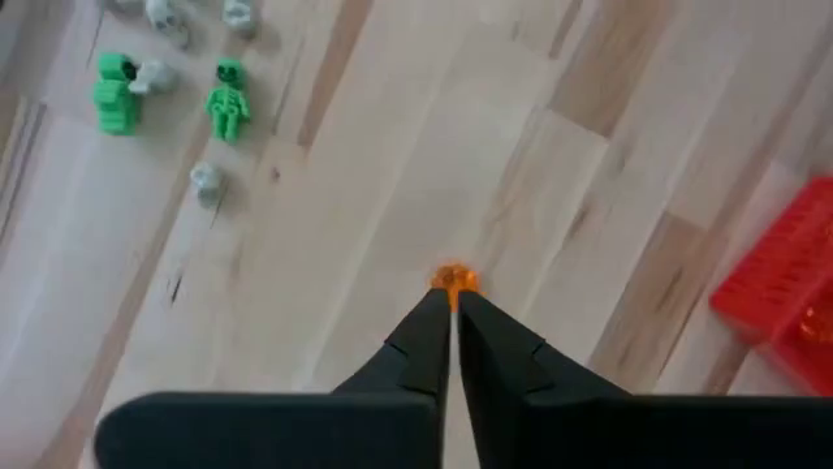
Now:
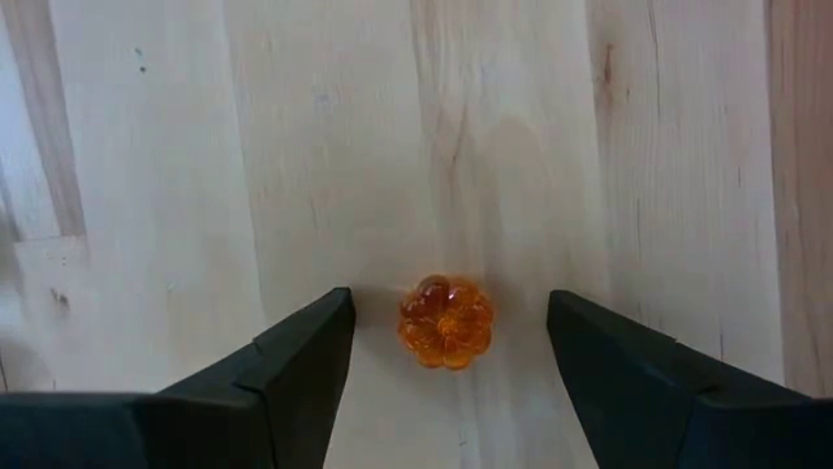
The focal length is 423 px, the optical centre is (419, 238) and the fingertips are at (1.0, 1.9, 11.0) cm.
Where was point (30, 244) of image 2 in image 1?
[278, 140]
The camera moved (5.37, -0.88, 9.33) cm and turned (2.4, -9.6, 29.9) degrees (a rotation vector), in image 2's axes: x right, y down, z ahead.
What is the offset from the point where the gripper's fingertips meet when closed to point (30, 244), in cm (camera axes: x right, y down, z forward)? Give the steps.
In image 1: (278, 140)
Lens distortion: small
Without the rotation = (278, 140) rotated by (-2.4, 9.6, -29.9) degrees = (327, 223)
Parallax in x = 327 - 30 = 297 px
Pixels from centre = 327 - 419 = -92 px
Depth = (focal length × move right - pixels from centre × move ahead) / parallax = (423 × 5.37 - (-92) × 9.33) / 297 = (2271.51 - (-858.36)) / 297 = 3129.87 / 297 = 10.5 cm
Right of the camera ≈ -9.8 cm
Down from the camera ≈ 0.2 cm
Offset = (right, down, depth) - fingertips = (-9.8, 0.2, 10.5) - (1.0, 1.9, 11.0) = (-10.8, -1.7, -0.5) cm
Between the fingers? no
